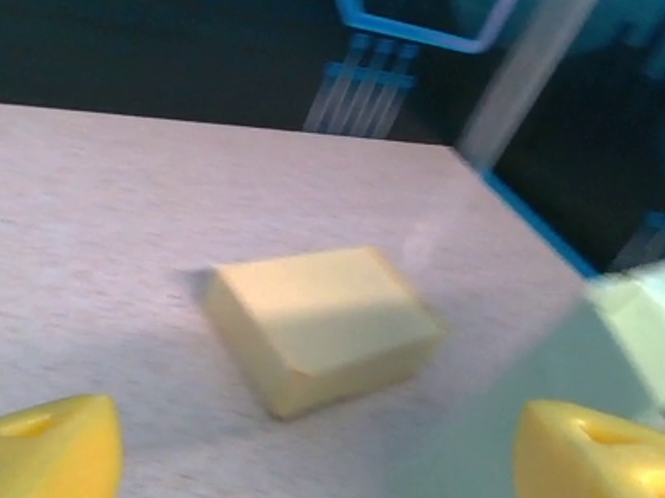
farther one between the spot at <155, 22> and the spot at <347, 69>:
the spot at <347, 69>
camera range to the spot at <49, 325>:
0.41 meters
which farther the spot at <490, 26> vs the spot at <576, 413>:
the spot at <490, 26>
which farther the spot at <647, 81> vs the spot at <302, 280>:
the spot at <647, 81>
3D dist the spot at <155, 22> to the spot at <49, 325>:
0.32 meters
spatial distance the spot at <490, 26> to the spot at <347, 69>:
0.21 meters
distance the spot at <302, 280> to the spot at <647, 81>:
0.52 meters
